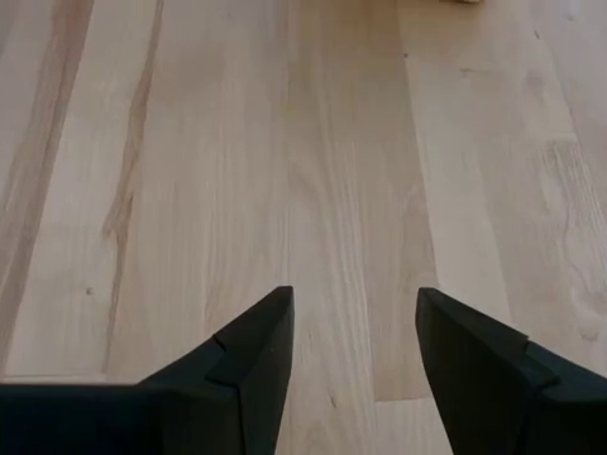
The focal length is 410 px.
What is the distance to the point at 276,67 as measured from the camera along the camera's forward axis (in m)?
0.304

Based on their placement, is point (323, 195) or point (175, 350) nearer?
point (175, 350)

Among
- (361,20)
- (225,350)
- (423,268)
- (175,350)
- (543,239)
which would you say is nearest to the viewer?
(225,350)

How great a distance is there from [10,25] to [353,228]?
0.270 m

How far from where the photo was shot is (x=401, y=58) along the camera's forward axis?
32.6 centimetres

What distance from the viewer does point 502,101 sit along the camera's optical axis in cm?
32.4

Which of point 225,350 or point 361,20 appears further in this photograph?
point 361,20

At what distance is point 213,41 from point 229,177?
0.116 metres

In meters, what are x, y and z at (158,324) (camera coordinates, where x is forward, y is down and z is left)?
(0.222, 0.052, 0.078)

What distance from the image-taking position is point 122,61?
286mm

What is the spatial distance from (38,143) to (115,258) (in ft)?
0.297

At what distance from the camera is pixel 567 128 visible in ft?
1.062

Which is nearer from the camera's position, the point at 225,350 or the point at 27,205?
the point at 225,350

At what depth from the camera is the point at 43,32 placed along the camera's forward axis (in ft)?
0.941

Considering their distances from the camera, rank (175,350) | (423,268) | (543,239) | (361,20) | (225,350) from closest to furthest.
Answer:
(225,350) < (175,350) < (423,268) < (543,239) < (361,20)

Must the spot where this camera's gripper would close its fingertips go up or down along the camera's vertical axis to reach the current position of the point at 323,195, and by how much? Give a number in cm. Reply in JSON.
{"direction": "up", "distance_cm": 4.0}

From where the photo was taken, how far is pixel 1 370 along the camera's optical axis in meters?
0.204

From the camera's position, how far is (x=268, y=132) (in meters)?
0.280

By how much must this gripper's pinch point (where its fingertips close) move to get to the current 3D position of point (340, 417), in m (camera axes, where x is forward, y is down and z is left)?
(0.108, 0.082, -0.005)

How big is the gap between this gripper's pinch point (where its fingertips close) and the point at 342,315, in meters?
0.134

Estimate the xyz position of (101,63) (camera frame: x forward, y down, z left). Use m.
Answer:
(0.283, -0.111, 0.137)

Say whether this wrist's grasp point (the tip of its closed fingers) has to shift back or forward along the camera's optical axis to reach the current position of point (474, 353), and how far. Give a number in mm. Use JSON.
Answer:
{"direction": "back", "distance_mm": 36}

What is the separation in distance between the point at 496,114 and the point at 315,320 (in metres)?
0.220

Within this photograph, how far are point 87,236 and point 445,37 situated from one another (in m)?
0.314

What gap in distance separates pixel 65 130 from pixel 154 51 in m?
0.085

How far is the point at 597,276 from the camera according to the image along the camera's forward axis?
0.896 ft

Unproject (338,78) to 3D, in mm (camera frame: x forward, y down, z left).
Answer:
(308, -112, -26)
